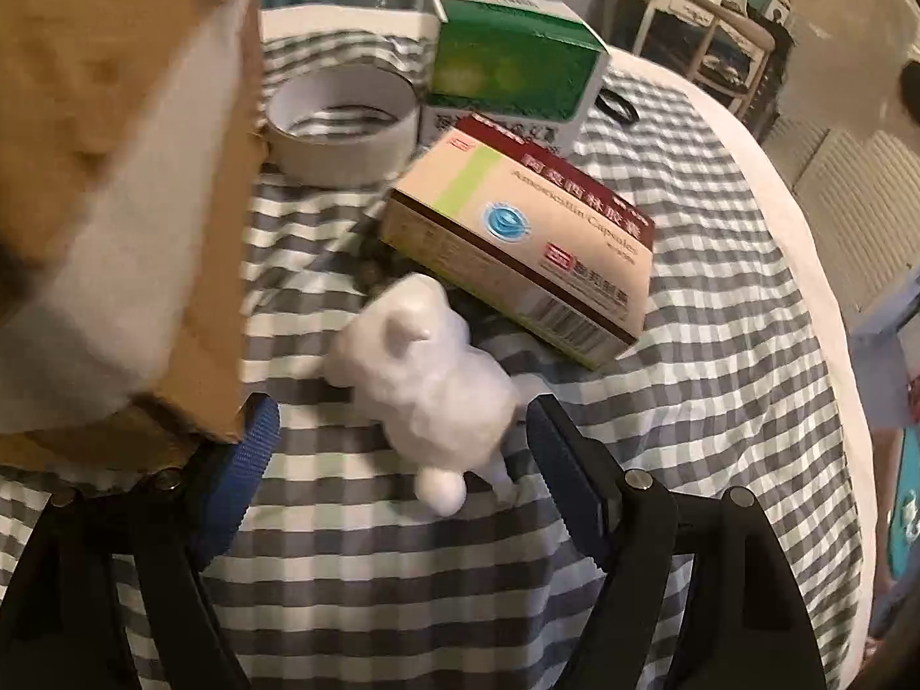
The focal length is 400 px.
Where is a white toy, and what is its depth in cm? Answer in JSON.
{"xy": [431, 376], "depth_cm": 11.0}
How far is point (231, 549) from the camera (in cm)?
10.2
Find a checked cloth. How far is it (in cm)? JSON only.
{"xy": [709, 382], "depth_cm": 14.1}
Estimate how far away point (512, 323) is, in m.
0.149
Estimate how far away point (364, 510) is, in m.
0.115
